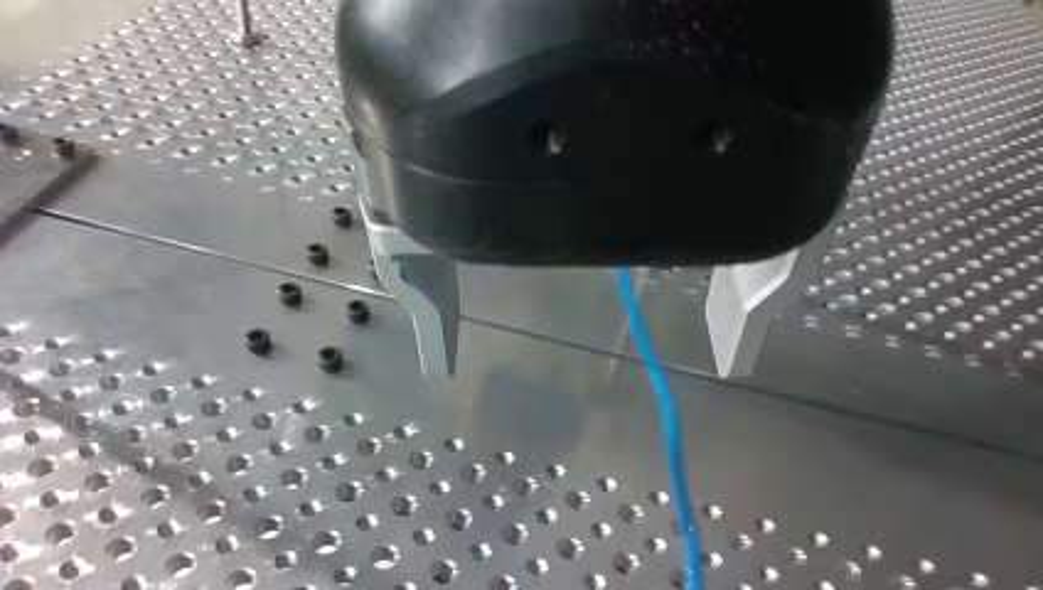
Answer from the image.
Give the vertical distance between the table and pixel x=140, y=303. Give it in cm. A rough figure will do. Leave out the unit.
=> 0
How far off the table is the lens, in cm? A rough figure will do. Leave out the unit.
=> 24
